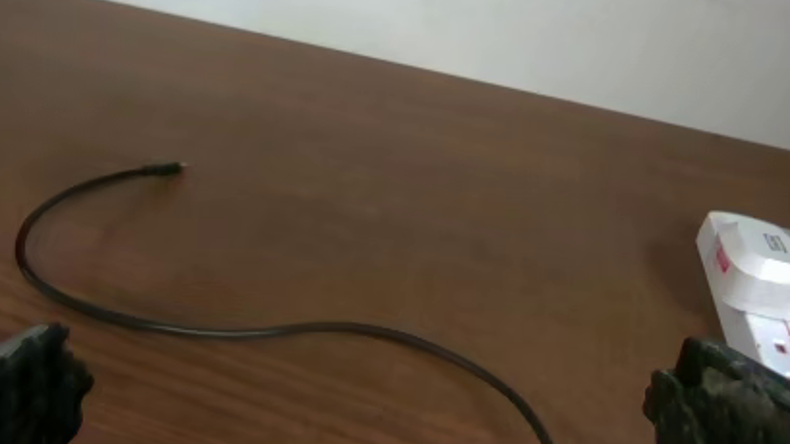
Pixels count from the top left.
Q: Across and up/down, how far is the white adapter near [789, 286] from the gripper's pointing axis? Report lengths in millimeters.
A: Right by 213 millimeters / down by 137 millimeters
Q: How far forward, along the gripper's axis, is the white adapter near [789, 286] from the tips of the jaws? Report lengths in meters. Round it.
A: 0.19 meters
